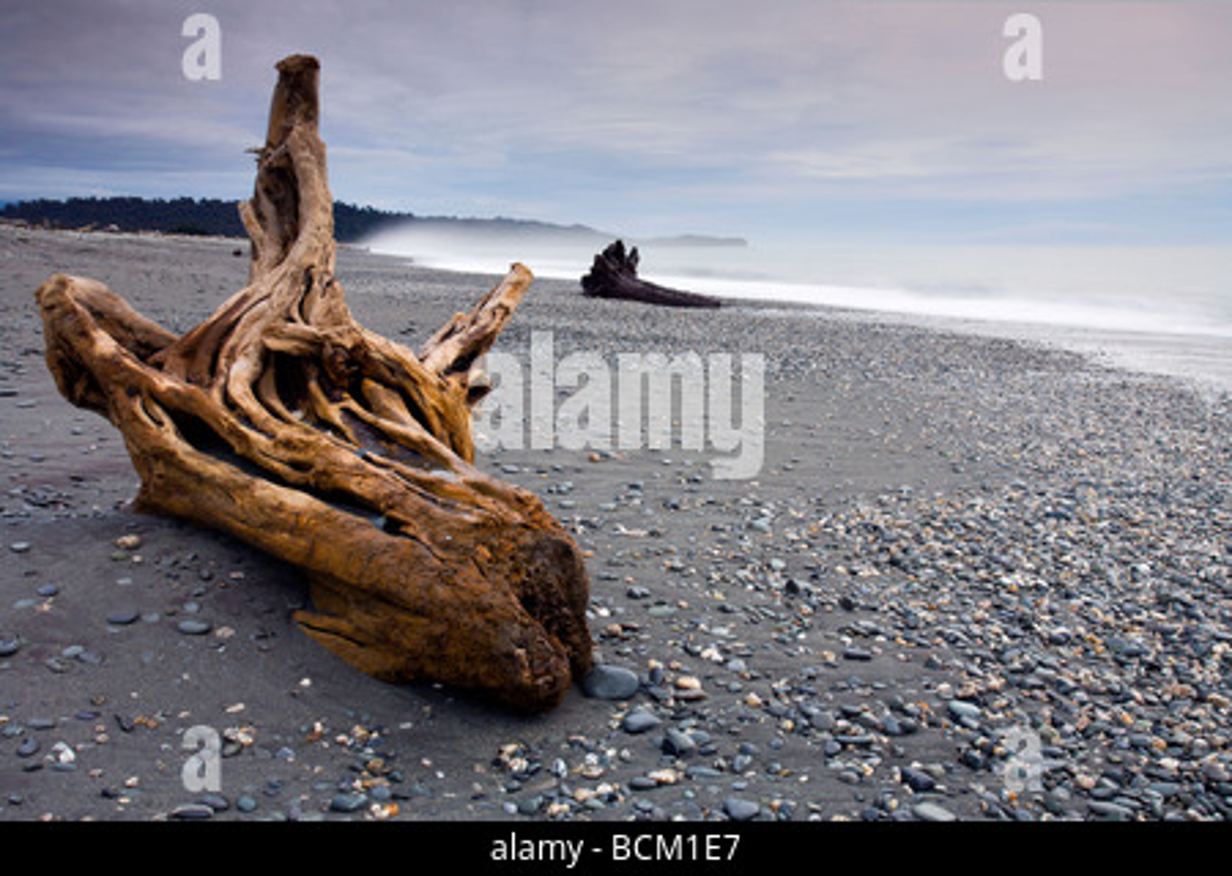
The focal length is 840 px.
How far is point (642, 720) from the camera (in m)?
4.227
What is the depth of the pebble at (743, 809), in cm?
360.4
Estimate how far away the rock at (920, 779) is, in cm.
383.2
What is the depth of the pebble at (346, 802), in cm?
348.0
